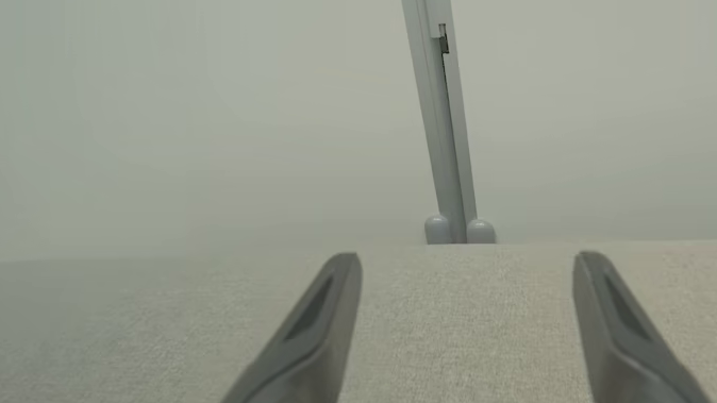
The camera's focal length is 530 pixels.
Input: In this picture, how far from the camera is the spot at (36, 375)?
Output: 14.5 in
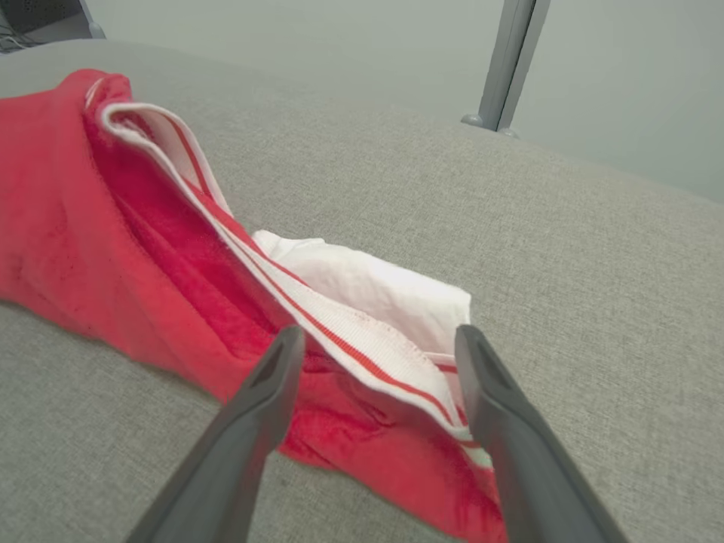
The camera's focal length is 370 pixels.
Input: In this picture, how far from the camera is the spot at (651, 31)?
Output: 18.1 in
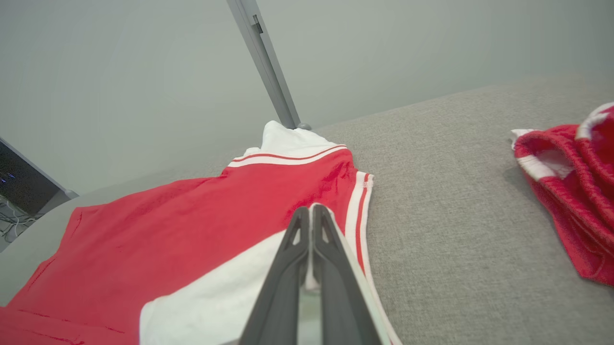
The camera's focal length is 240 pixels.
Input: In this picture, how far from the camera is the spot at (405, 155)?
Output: 9.2 in
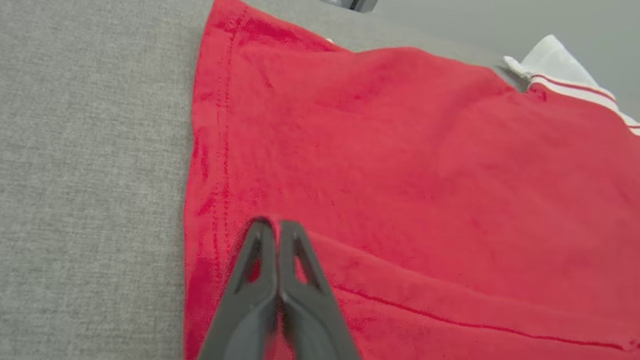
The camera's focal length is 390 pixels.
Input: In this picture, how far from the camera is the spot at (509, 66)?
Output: 14.2 in
